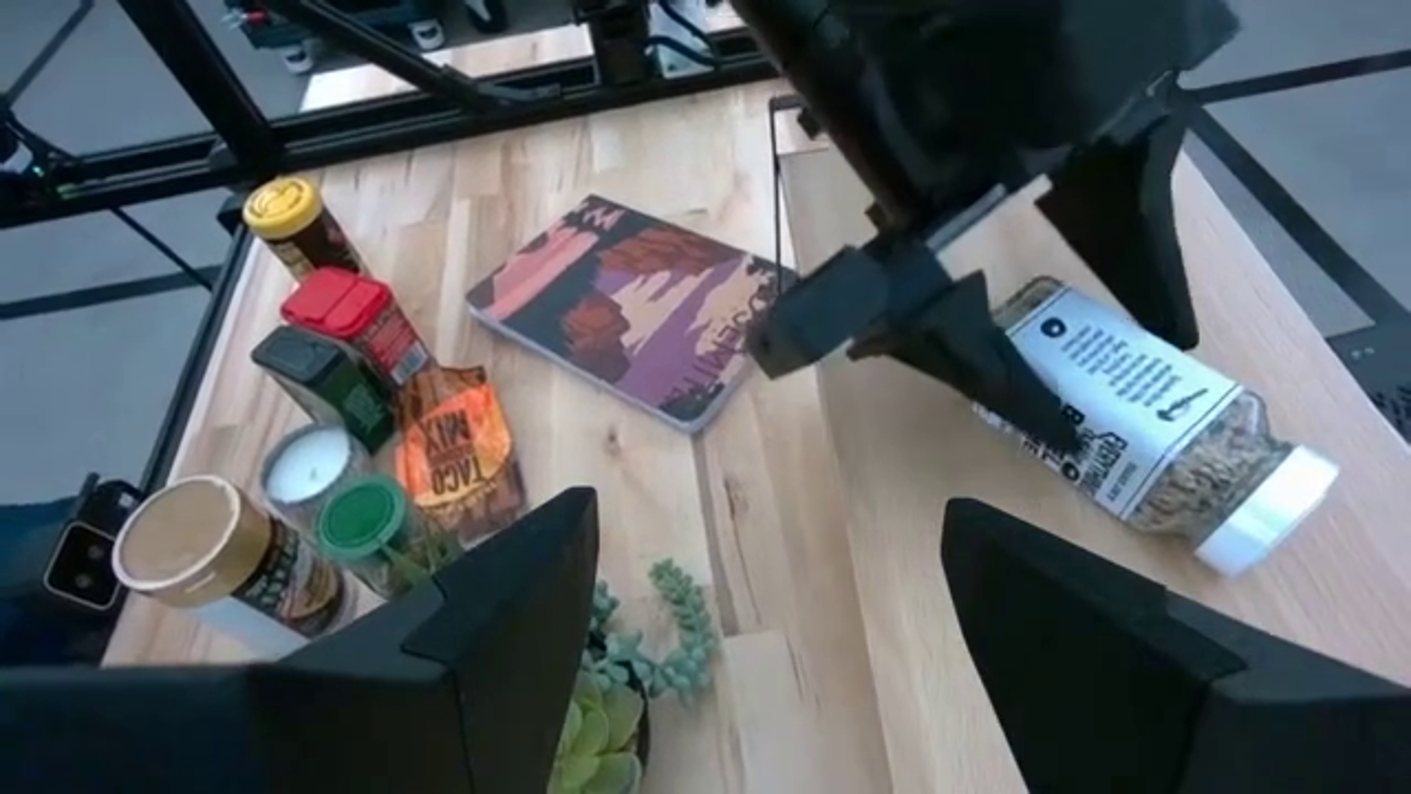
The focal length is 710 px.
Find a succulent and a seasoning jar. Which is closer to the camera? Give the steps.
Succulent: pixel (596, 759), depth ≈ 28.0 cm
Seasoning jar: pixel (1182, 464), depth ≈ 21.2 cm
Depths: 21.2 < 28.0
Answer: seasoning jar
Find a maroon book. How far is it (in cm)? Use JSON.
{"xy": [633, 298], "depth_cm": 52.6}
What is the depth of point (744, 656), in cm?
37.5
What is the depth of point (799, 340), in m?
0.196
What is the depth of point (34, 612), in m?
0.392
